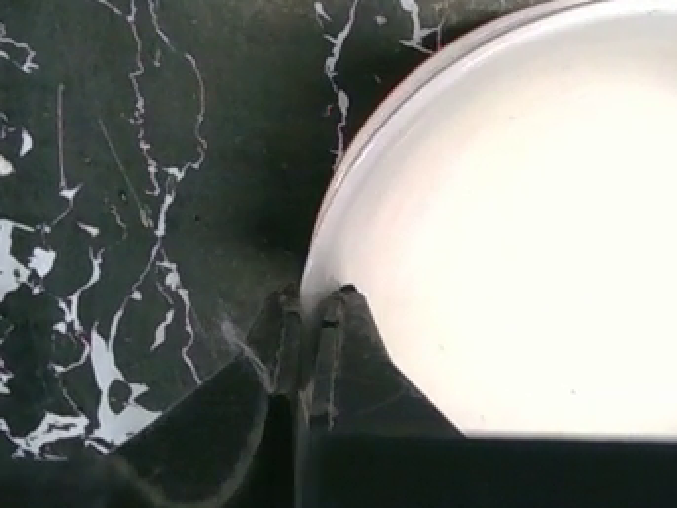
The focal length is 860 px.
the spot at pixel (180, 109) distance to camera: 21.3 cm.
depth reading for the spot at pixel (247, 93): 21.2 cm.
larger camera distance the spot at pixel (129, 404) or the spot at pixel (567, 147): The spot at pixel (129, 404).
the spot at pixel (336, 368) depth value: 10.4 cm.
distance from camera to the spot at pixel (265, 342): 11.6 cm.
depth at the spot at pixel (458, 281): 18.0 cm.
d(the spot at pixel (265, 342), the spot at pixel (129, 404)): 13.1 cm.
